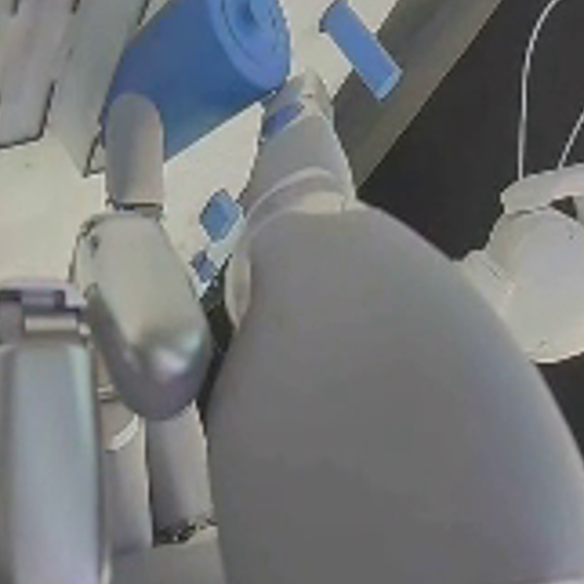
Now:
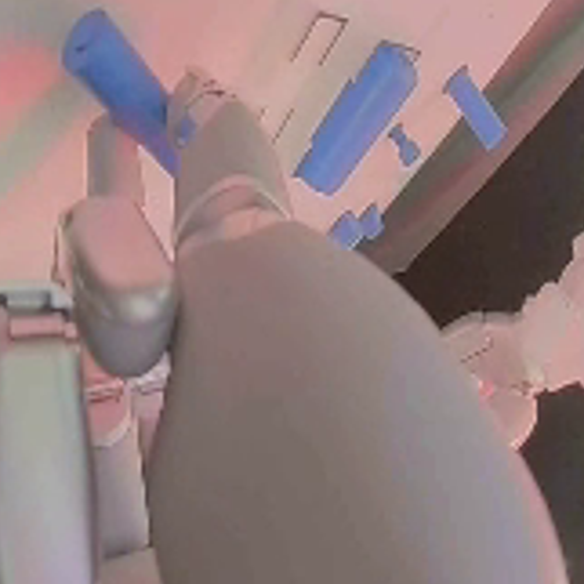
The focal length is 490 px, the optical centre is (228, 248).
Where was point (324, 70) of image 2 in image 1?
[91, 26]
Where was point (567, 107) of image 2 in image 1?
[487, 37]
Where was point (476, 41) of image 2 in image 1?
out of view
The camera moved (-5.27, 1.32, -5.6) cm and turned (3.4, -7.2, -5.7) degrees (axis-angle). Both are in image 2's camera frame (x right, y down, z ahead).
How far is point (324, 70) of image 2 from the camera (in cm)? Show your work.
In image 1: (91, 26)
Lens distortion: too large to triangulate
Estimated depth ≈ 18.1 cm
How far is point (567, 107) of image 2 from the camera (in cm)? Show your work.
In image 1: (487, 37)
Lens distortion: too large to triangulate
Estimated depth ≈ 65.6 cm
